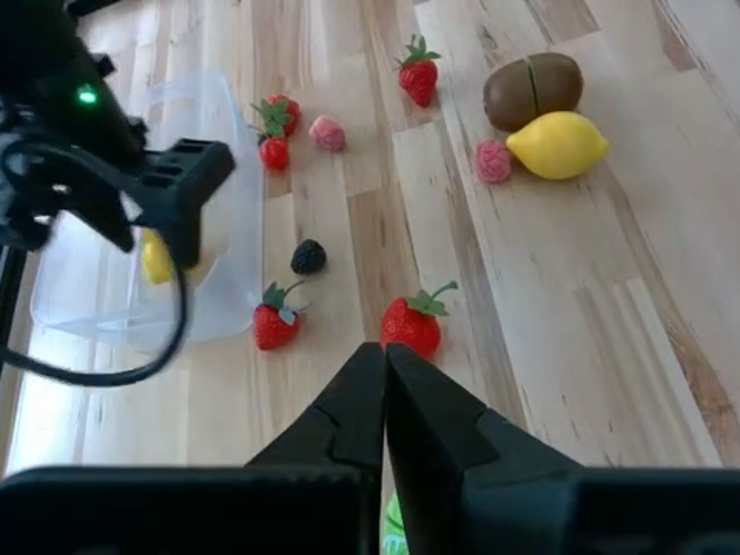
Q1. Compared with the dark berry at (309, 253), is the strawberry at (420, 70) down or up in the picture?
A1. up

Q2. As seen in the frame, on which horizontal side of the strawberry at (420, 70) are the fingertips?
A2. left

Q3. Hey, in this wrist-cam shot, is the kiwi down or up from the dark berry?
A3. up

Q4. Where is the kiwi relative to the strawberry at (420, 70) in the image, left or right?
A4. right

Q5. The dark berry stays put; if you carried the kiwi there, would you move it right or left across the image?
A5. left

